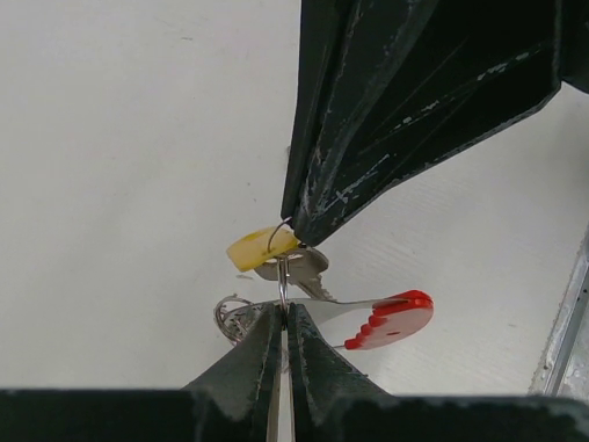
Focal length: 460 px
What gripper opening do I need for the yellow tag (mm)? Roughly is fine.
10mm.
Length of the yellow tag?
A) 22mm
B) 91mm
C) 45mm
D) 11mm
A
